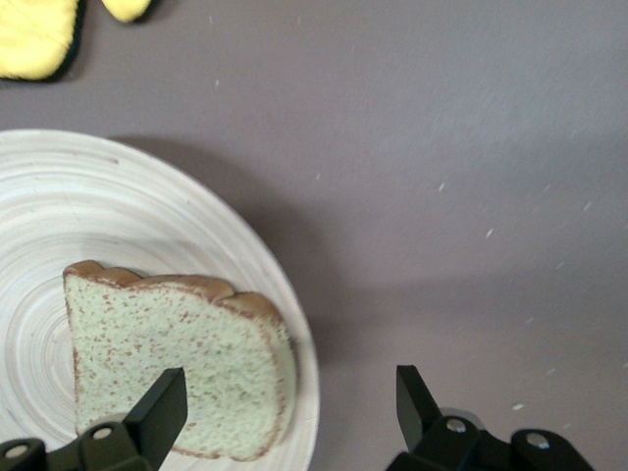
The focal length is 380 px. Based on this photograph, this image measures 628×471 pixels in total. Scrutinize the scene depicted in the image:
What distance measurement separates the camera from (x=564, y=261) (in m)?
0.23

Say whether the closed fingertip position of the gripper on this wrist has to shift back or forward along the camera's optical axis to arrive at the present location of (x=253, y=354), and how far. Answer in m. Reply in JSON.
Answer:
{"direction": "forward", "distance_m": 0.057}

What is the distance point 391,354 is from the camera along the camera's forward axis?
25.1cm

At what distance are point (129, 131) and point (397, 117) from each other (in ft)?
0.56

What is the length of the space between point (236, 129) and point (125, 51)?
0.09 meters

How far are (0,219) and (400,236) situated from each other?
0.813 feet

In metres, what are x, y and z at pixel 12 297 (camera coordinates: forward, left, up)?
(0.255, 0.206, -0.041)

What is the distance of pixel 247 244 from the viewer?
0.22 meters

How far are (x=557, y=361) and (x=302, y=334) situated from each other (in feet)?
0.55

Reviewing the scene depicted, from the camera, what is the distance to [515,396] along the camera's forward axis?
25.0 cm

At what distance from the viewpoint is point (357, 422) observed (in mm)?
260

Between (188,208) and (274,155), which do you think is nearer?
(188,208)

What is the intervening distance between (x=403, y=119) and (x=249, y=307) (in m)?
0.14

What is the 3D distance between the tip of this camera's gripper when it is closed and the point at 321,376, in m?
0.10

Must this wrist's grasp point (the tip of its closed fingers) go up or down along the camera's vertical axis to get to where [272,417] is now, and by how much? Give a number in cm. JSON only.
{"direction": "down", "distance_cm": 4.9}

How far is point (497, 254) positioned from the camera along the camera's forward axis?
23.7cm

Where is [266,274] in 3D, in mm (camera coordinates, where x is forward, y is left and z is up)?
(226, 30, -22)

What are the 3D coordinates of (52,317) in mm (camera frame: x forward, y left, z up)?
(258, 181, -55)

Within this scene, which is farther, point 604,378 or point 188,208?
point 604,378

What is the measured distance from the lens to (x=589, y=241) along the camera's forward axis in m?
0.23

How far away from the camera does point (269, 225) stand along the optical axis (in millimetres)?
245

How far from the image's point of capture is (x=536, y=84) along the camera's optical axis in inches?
8.72

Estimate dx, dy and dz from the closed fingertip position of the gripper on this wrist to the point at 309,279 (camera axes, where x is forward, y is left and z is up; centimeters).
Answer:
(8.4, -0.6, 3.2)

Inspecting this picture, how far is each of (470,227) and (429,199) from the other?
0.102 ft

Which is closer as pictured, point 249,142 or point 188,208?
point 188,208
